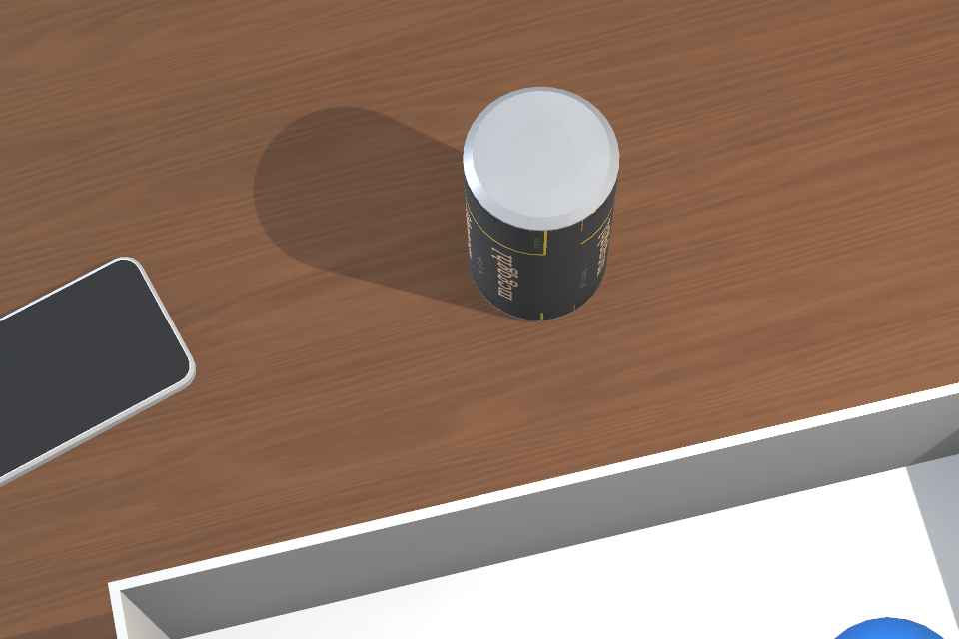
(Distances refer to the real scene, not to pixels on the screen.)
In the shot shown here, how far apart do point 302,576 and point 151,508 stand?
0.115m

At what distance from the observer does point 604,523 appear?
2.657ft

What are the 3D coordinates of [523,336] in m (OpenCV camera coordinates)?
(0.021, 0.008, 0.875)

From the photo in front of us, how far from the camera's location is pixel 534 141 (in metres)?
0.774

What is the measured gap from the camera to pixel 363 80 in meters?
0.921

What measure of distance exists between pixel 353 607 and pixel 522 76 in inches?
10.94

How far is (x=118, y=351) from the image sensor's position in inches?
34.13

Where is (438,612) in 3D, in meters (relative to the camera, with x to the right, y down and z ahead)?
(-0.019, 0.132, 0.829)

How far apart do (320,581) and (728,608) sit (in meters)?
0.185

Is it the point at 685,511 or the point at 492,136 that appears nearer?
the point at 492,136

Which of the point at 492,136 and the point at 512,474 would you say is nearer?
the point at 492,136

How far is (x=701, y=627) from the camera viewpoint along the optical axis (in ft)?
2.705

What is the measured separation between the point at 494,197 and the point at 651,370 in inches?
5.78

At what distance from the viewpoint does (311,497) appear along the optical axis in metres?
0.850

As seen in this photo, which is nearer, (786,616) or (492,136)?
(492,136)

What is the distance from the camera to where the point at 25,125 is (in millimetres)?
916

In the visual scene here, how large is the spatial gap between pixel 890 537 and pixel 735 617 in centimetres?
8.0

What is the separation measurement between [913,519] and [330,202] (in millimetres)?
314

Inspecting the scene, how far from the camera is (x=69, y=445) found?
85.4 centimetres

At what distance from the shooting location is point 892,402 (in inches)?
28.98

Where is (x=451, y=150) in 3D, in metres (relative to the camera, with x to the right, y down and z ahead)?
(-0.014, -0.083, 0.907)
